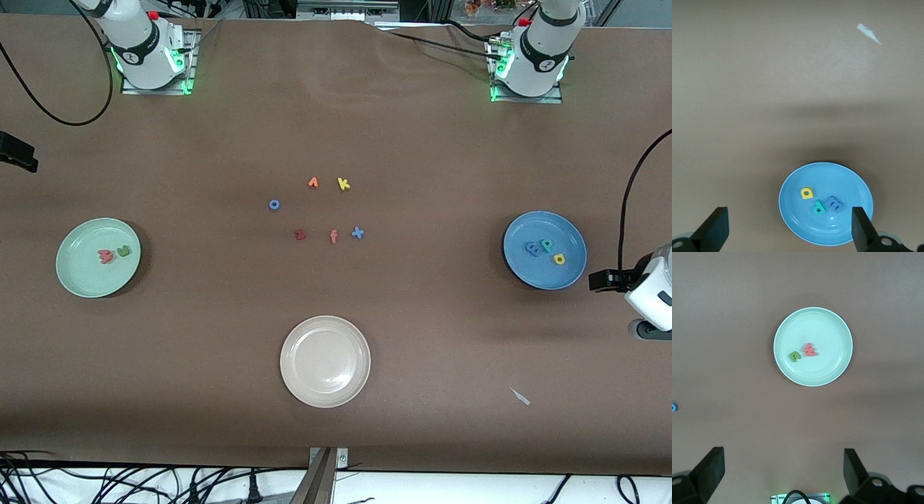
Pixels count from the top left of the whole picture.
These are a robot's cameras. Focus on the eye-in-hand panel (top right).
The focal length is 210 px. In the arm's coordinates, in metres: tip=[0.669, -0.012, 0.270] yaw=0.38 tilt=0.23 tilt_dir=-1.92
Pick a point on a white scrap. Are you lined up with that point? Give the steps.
White scrap: pixel (868, 33)
Going straight down, the gripper lands at: (819, 128)
Offset right in the image ≈ 0.086 m
Offset up in the image ≈ 0.176 m
Image right, in the arm's axes = (cos(yaw), sin(yaw)) = (cos(0.38), sin(0.38)) = (0.929, 0.371)
Image up, in the arm's axes = (-sin(yaw), cos(yaw)) = (-0.371, 0.929)
Move = offset right · image right + offset up · image up = 0.086 · (0.929, 0.371) + 0.176 · (-0.371, 0.929) = (0.015, 0.195) m
Target = tip + move = (0.669, -0.012) + (0.015, 0.195) = (0.684, 0.183) m
Length of the move = √(0.015² + 0.195²) = 0.196 m
Lined up (within 0.02 m)? 0.196 ≥ 0.02, so no
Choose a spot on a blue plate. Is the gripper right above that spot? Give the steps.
Blue plate: pixel (845, 181)
Going straight down, the gripper lands at: (819, 128)
Offset right in the image ≈ 0.055 m
Offset up in the image ≈ -0.113 m
Image right, in the arm's axes = (cos(yaw), sin(yaw)) = (cos(0.38), sin(0.38)) = (0.929, 0.371)
Image up, in the arm's axes = (-sin(yaw), cos(yaw)) = (-0.371, 0.929)
Move = offset right · image right + offset up · image up = 0.055 · (0.929, 0.371) + (-0.113) · (-0.371, 0.929) = (0.093, -0.085) m
Target = tip + move = (0.669, -0.012) + (0.093, -0.085) = (0.762, -0.097) m
Length of the move = √(0.093² + (-0.085)²) = 0.126 m
Lined up (within 0.02 m)? 0.126 ≥ 0.02, so no
